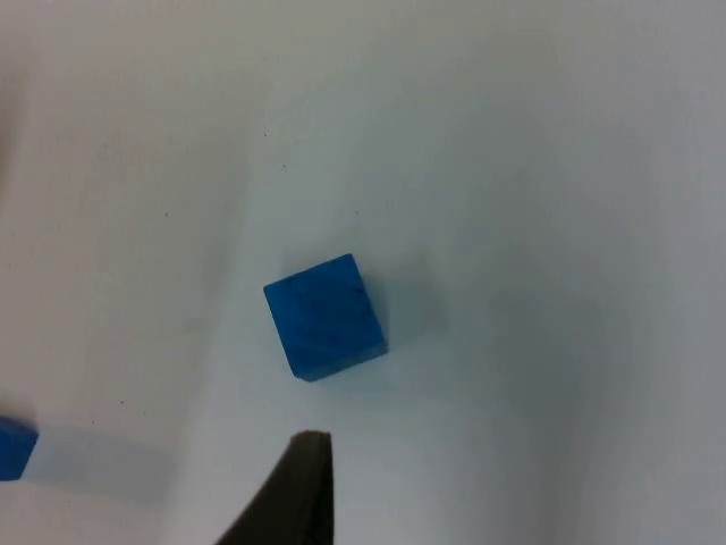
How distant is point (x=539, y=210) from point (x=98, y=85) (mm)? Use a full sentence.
Point (x=98, y=85) and point (x=539, y=210) are 285 millimeters apart.
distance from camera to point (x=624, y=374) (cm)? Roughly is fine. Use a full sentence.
Relative to the camera, point (x=624, y=374) sits at a depth of 38 centimeters.
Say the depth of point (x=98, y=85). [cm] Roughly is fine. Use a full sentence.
The distance from the camera to point (x=98, y=85) is 44 centimeters.
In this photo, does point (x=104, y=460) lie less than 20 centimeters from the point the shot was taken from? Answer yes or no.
No
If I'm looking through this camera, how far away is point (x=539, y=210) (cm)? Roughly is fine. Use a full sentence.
Measured from the camera, point (x=539, y=210) is 40 centimeters away.
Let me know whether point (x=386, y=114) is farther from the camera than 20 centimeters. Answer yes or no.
Yes
